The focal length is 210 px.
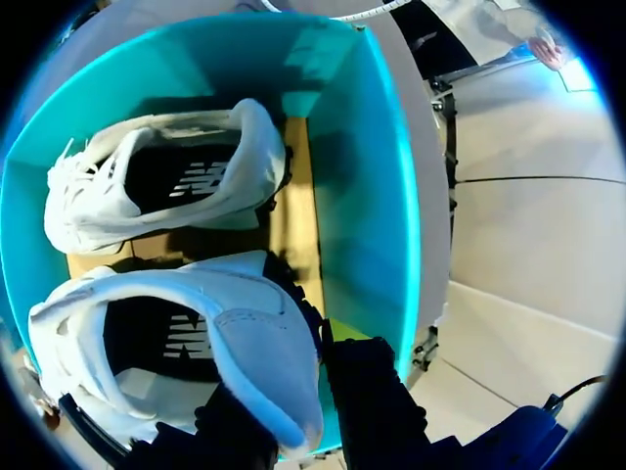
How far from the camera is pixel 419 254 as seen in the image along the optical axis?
96 mm

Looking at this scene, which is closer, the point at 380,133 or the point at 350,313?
the point at 380,133

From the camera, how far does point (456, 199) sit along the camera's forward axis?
3.874ft

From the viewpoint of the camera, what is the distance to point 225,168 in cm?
15.0

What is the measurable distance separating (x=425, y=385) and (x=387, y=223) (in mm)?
1988

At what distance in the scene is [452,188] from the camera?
4.004 feet

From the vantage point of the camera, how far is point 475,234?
994 mm

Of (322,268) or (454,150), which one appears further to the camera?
(454,150)

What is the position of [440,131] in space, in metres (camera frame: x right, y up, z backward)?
(1.041, 0.871, -1.259)

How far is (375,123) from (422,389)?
2071 millimetres

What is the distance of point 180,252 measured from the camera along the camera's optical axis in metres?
0.183

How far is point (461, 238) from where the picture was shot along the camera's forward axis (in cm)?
112.1

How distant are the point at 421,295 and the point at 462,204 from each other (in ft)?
4.088

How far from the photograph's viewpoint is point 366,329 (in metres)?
0.142

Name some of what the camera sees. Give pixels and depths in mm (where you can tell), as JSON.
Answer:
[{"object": "held shoe", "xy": [225, 343]}, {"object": "shoebox", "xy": [367, 197], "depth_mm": 122}]

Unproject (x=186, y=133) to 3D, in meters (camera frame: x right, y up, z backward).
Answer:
(-0.091, 0.077, -0.116)

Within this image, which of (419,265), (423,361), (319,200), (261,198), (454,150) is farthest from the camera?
(423,361)

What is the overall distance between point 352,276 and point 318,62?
167mm
